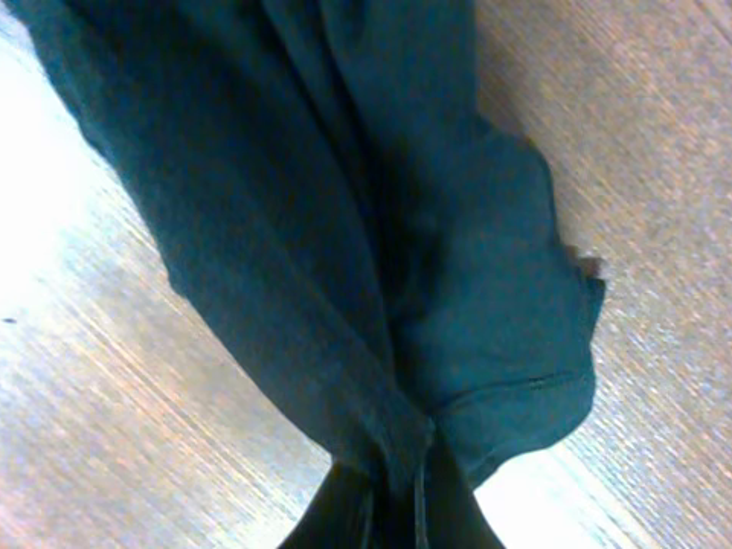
Between the spot at column 558, row 380 and the spot at column 499, row 522, how far is it? Give it in m. Tell me briefly. Straight line: 0.067 m.
Find out if the spot at column 180, row 337 is farther than 0.1 m from the camera
True or false? True.
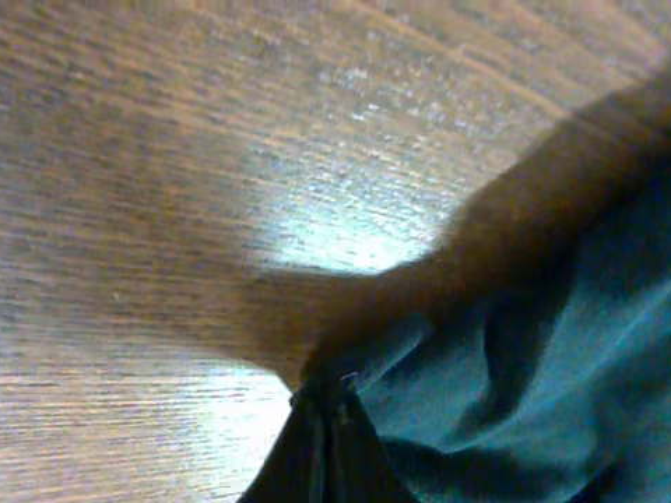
Between the spot at column 376, row 296 and the spot at column 92, row 213, how far is it? Give it in m. Tell me briefly. Straight line: 0.061 m.
Find out if the spot at column 28, row 387 is farther than 0.13 m from the camera
True or false? False.
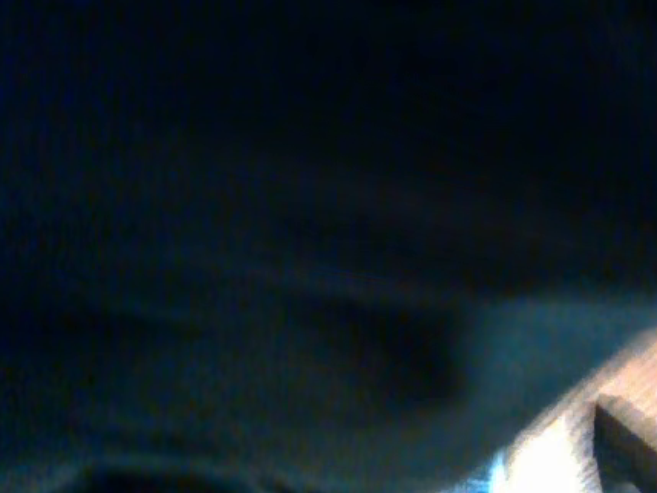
Between the spot at column 527, row 486 and the spot at column 172, row 484, how far is it? Give it in m. Tell me briefly. Straight line: 0.102 m.
Find out if the spot at column 172, row 484 is farther than 0.03 m from the camera
True or false? True.
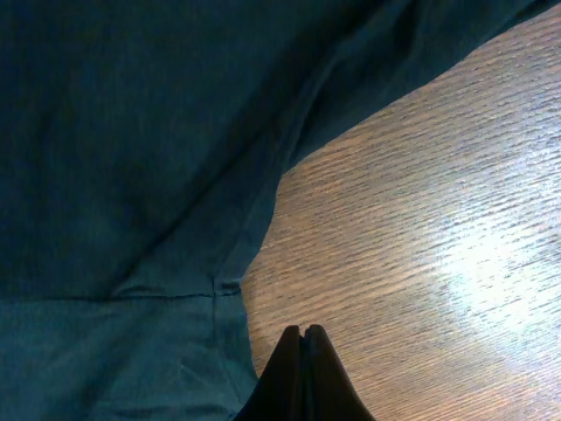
Between the spot at column 74, row 154 and the spot at column 403, row 139, how far is it? Give it in m. Tell me briefly. Straight line: 0.104 m.
Find out if the spot at column 156, row 147 is farther than 0.06 m from the camera
True or false? True.
